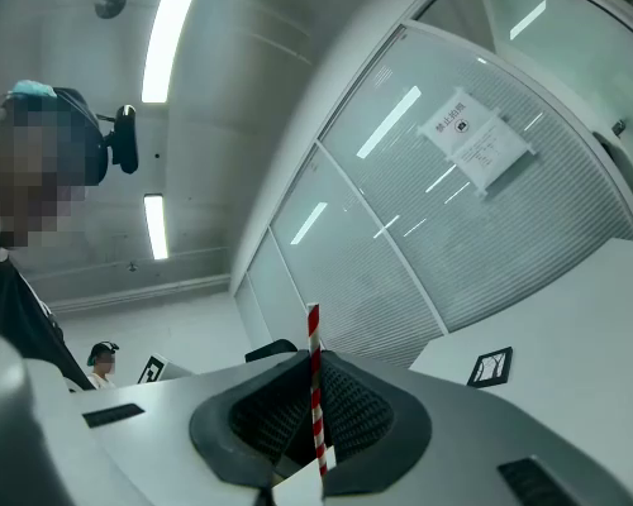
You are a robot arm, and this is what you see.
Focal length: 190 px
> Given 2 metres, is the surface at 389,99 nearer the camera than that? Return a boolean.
True
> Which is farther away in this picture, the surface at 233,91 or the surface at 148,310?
The surface at 148,310
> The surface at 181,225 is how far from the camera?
2.85 metres
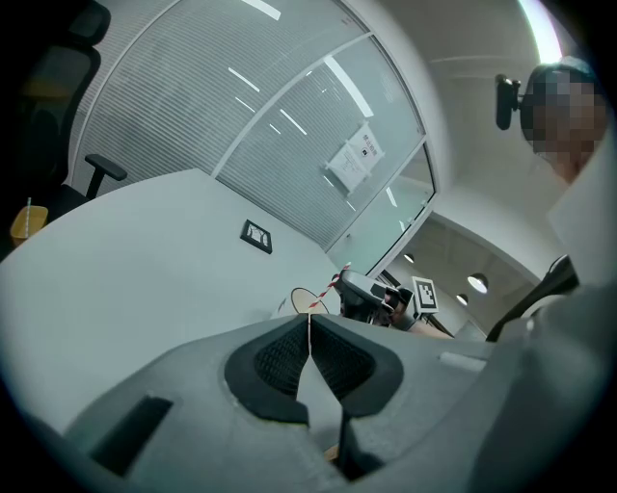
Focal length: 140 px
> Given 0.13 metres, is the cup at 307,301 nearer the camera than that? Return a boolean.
False
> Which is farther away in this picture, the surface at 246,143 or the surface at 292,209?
The surface at 292,209
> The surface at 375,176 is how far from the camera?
1.15 metres
